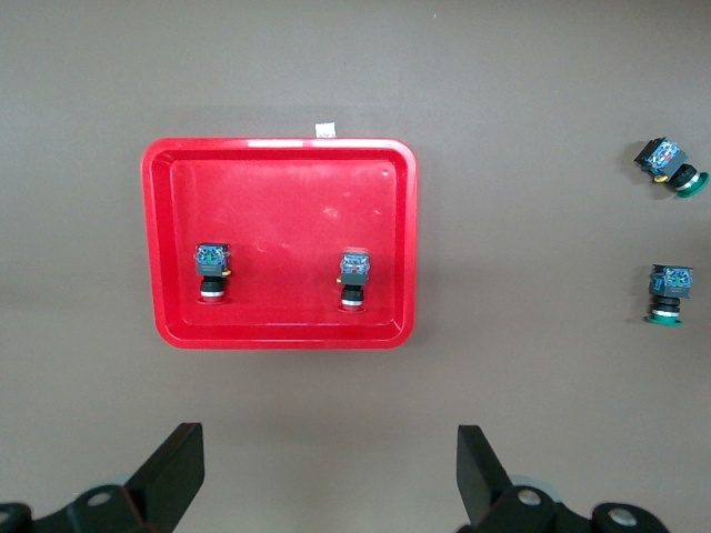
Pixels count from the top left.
distance camera the point at column 597, row 376
a: 41.2 centimeters
b: 28.4 centimeters
c: 19.6 centimeters
d: 59.8 centimeters
=> d
More than 100 centimeters between the camera and the point at column 304, row 144?
a: No
b: Yes
=> a
Say the depth of the point at column 234, row 343.
a: 143.9 centimeters
b: 34.3 centimeters
c: 89.2 centimeters
d: 55.3 centimeters
=> d
